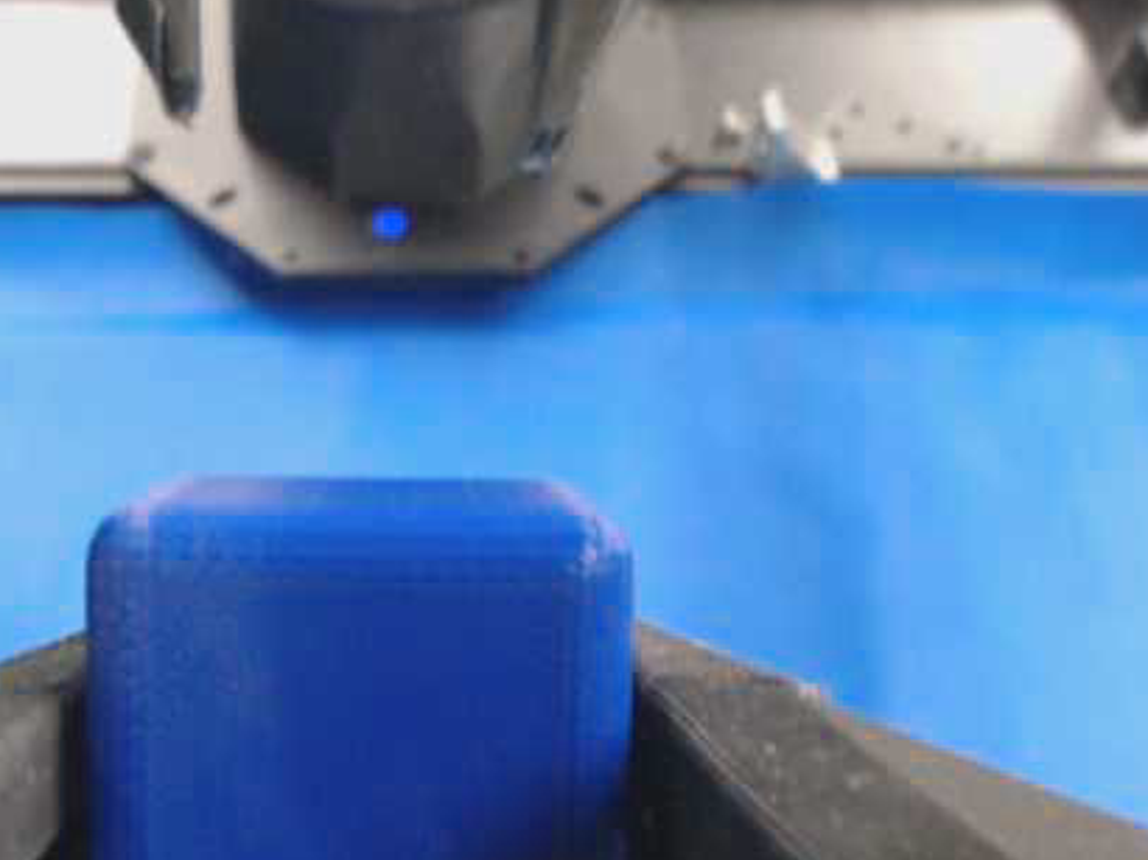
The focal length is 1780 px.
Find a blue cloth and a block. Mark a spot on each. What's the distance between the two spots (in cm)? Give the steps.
Blue cloth: at (933, 469), depth ~ 57.3 cm
Block: at (359, 746), depth ~ 13.6 cm
Difference across the image ~ 19.6 cm
Depth difference = 57.3 - 13.6 = 43.7 cm
Total distance = sqrt(difference across the image**2 + depth difference**2) = sqrt(19.6**2 + 43.7**2) = 47.9 cm
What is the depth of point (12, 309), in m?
0.620
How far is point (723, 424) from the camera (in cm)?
58.6
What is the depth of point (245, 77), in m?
0.622
